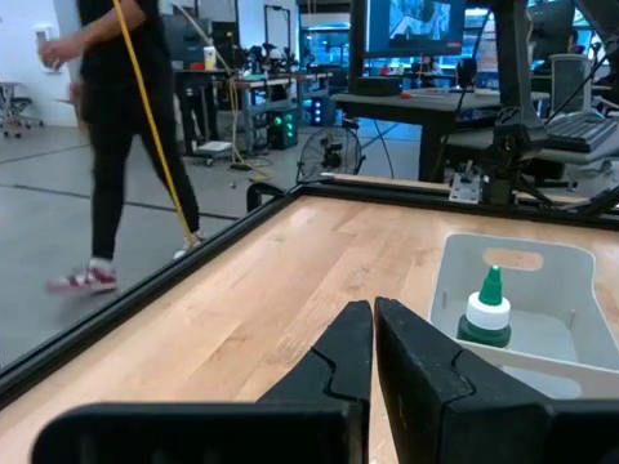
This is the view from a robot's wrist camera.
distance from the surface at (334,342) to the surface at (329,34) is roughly 16.6 ft
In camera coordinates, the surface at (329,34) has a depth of 15.2 ft.
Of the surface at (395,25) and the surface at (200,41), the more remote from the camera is the surface at (200,41).
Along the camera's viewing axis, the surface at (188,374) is 1.2 ft out.
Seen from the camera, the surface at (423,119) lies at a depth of 3.7 ft.
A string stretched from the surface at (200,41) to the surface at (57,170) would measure 6.0 ft.
